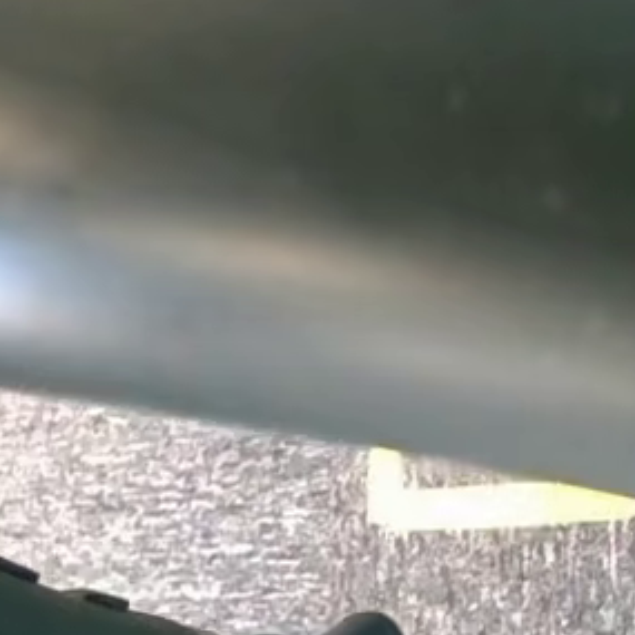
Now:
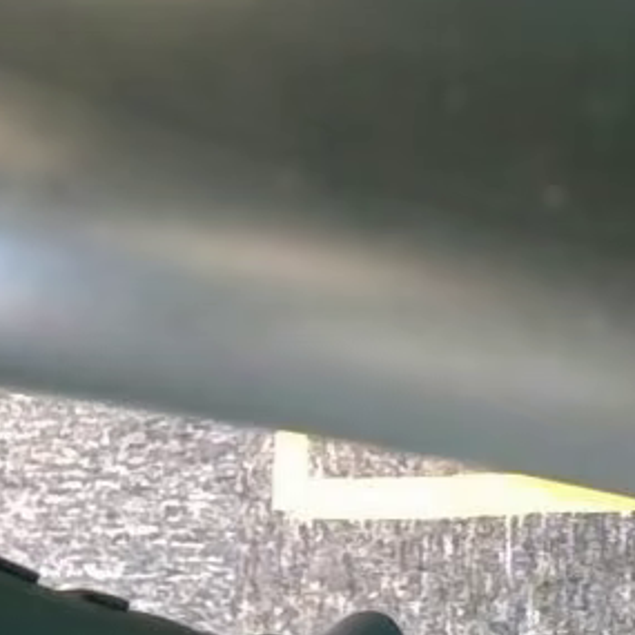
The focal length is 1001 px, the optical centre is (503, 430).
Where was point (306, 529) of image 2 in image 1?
[402, 541]
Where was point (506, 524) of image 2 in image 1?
[610, 529]
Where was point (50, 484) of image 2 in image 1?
[146, 506]
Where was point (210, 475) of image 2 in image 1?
[304, 491]
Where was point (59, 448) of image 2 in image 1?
[154, 470]
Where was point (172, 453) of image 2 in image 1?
[266, 470]
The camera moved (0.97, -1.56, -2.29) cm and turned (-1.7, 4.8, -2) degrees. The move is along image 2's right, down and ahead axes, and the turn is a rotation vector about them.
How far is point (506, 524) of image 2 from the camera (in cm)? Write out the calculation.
Same point in image 1: (610, 529)
Lens distortion: small
With the camera's turn undone = (610, 529) rotated by (1.7, -4.8, 2) degrees = (523, 501)
Shift in y = 501 − 524 = -23 px
Pixels from centre = 501 − 430 = 71 px
Depth = (focal length × move down − pixels from centre × move ahead) / shift = (1001 × (-1.56) − 71 × (-2.29)) / (-23) = (-1561.56 − (-162.59)) / (-23) = -1398.97 / (-23) = 60.8 cm
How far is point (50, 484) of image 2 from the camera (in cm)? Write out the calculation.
Same point in image 1: (146, 506)
Lens distortion: small
With the camera's turn undone = (146, 506) rotated by (1.7, -4.8, 2) degrees = (47, 464)
Shift in y = 464 − 484 = -20 px
Pixels from centre = 464 − 430 = 34 px
Depth = (focal length × move down − pixels from centre × move ahead) / shift = (1001 × (-1.56) − 34 × (-2.29)) / (-20) = (-1561.56 − (-77.86)) / (-20) = -1483.7 / (-20) = 74.2 cm
